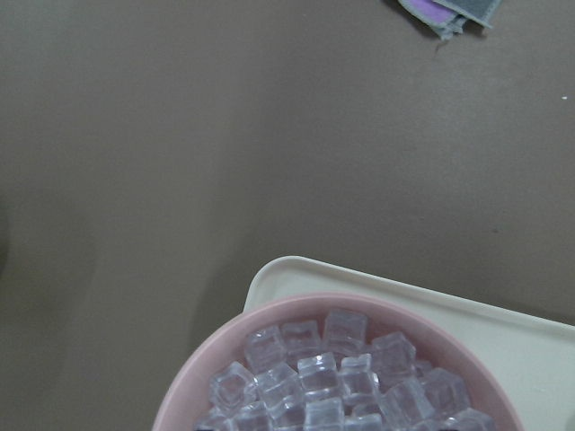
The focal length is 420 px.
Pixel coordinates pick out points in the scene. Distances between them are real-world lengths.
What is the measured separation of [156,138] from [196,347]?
18.1 cm

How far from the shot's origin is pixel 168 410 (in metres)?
0.224

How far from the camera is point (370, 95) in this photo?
0.349m

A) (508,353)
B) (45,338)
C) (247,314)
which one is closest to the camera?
(247,314)

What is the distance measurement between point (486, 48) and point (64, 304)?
0.412m

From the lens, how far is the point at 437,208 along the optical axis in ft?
1.070

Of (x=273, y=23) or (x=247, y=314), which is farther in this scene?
(x=273, y=23)

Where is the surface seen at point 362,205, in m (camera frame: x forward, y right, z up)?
(0.333, 0.059, 0.007)

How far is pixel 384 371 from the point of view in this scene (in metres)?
0.252

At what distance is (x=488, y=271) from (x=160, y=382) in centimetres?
26.7

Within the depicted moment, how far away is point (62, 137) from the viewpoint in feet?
1.236

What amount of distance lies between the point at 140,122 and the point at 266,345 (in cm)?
22.8

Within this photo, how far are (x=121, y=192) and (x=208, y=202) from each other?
7.9 cm

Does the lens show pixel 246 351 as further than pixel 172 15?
No

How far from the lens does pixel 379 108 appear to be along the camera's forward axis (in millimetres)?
346

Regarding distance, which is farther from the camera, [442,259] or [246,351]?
[442,259]

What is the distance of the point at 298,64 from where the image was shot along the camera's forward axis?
36.2 centimetres

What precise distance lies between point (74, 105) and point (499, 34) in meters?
0.378

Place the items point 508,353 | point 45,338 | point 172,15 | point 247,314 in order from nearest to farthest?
point 247,314 < point 508,353 < point 45,338 < point 172,15

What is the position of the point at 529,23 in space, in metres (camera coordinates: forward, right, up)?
(0.344, 0.200, 0.159)

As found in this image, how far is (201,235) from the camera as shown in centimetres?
34.5

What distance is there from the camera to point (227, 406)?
0.259 meters

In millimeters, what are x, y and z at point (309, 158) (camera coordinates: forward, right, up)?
(346, 17, 46)
